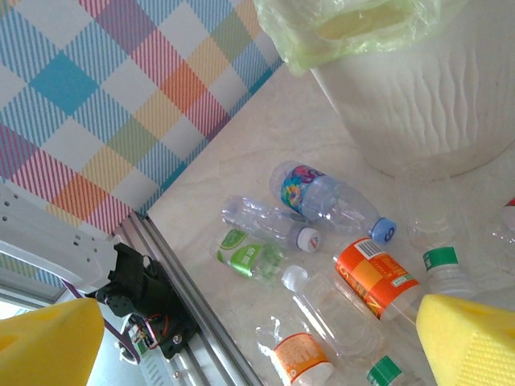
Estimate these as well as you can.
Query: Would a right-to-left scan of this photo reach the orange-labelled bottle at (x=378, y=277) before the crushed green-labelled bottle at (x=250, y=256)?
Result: yes
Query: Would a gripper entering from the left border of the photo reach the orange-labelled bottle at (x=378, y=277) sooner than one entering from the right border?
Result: no
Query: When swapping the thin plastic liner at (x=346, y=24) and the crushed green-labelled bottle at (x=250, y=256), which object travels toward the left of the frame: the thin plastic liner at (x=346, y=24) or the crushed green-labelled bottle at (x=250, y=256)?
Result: the thin plastic liner
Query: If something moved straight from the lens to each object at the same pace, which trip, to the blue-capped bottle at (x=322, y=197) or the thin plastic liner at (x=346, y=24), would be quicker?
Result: the thin plastic liner
